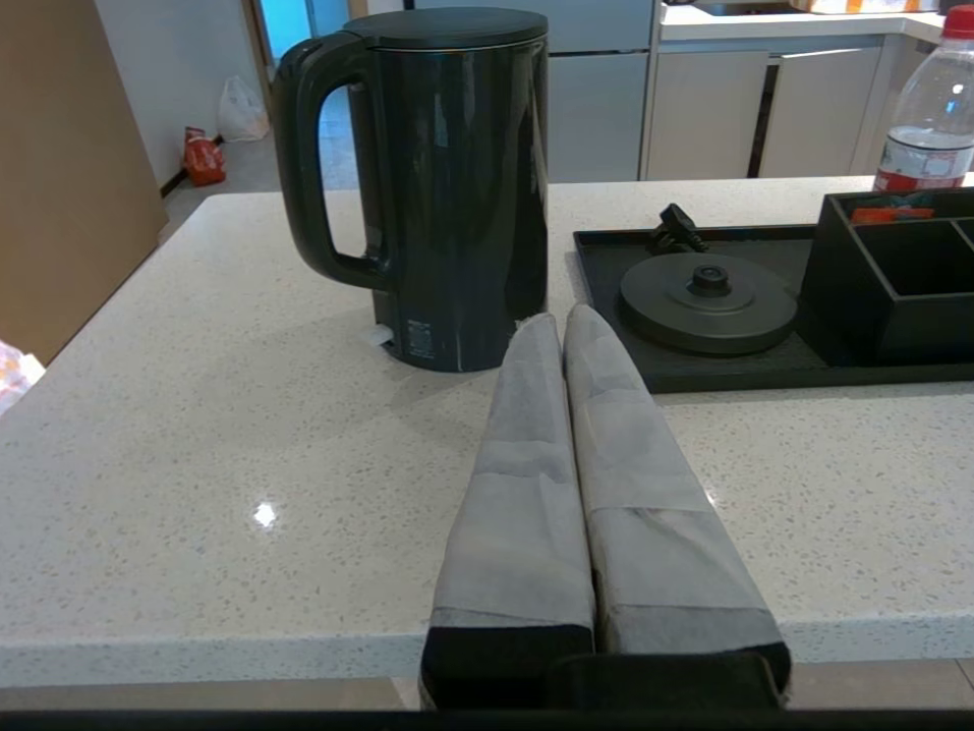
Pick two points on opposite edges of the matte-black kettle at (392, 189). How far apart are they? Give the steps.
Actual span ≈ 17.2 cm
Endpoints: (282, 189), (546, 189)
Span in the image = 546 − 282 = 264 px
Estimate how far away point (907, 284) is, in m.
0.517
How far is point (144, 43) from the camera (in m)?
3.032
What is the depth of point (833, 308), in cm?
51.3
